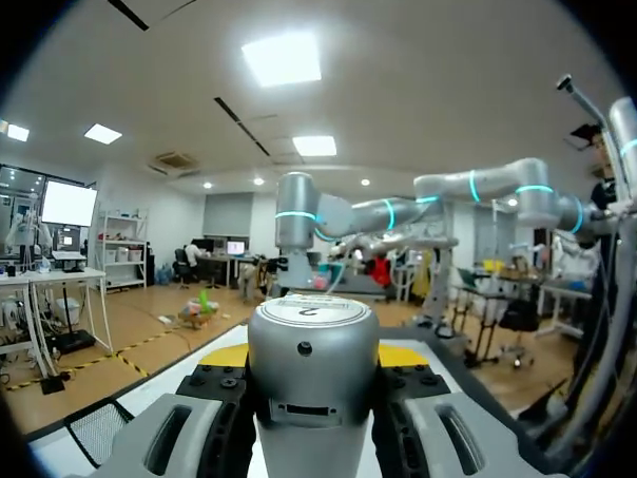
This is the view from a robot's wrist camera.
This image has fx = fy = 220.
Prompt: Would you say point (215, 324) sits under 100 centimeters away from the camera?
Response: No.

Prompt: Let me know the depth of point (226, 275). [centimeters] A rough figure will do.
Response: The depth is 480 centimeters.

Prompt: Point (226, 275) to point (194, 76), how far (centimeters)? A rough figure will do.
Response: About 420 centimeters.

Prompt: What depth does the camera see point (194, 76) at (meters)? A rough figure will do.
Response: It's 1.52 meters away.

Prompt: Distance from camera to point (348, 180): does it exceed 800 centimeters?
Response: No.

